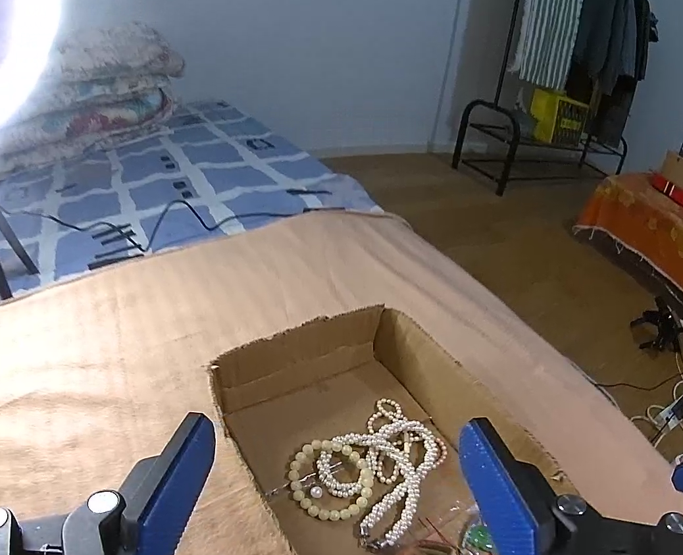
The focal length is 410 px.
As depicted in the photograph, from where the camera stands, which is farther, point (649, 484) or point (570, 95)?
point (570, 95)

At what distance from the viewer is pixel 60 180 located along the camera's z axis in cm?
70.8

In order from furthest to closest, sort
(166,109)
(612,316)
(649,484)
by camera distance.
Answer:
(612,316) > (166,109) > (649,484)

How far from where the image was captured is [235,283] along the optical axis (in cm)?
45.1

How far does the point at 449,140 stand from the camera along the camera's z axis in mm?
2166

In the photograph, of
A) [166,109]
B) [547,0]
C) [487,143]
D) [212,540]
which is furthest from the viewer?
[487,143]

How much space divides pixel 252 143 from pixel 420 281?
2.121ft

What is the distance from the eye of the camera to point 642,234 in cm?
124.9

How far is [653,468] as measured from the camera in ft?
0.958

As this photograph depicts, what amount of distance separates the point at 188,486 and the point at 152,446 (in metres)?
0.233

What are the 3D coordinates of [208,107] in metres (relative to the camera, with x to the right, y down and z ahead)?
(-0.450, -0.592, 1.262)

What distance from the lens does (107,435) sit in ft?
0.894

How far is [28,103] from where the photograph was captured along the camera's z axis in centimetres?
68.6

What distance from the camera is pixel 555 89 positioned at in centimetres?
174.1

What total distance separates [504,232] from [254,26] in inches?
48.59

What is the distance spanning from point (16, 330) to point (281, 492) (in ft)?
1.127

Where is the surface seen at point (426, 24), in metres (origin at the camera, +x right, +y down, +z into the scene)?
(0.415, -1.242, 1.678)

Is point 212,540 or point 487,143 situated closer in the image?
point 212,540

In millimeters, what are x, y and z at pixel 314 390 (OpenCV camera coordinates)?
(-22, 95, 334)

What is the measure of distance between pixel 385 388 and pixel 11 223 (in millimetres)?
693

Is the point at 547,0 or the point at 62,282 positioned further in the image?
the point at 547,0

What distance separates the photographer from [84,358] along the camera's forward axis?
33.1 cm

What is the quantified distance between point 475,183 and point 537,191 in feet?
1.239
